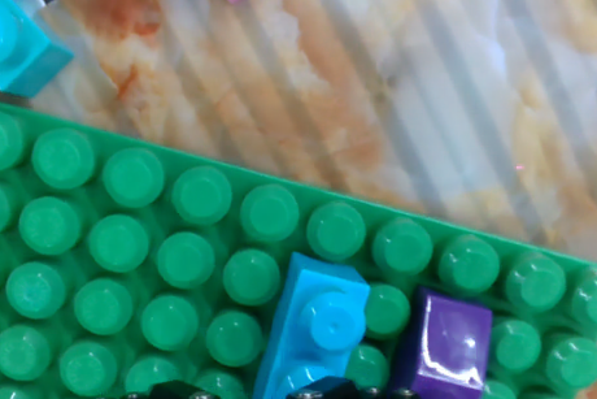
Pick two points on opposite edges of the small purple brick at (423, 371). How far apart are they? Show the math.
Actual size ≈ 4.1 cm
Opposite edges: (391, 368), (484, 378)
Apparent size = √((484 − 391)² + (378 − 368)²) = 94 px
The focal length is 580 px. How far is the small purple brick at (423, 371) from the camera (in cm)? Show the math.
Depth = focal length × actual size ÷ apparent size = 580 × 4.1 ÷ 94 = 25.3 cm
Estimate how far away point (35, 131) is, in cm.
26.9
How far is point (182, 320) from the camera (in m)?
0.273
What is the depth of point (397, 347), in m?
0.286
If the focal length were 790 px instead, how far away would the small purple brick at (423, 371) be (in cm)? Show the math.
Depth = focal length × actual size ÷ apparent size = 790 × 4.1 ÷ 94 = 34.5 cm
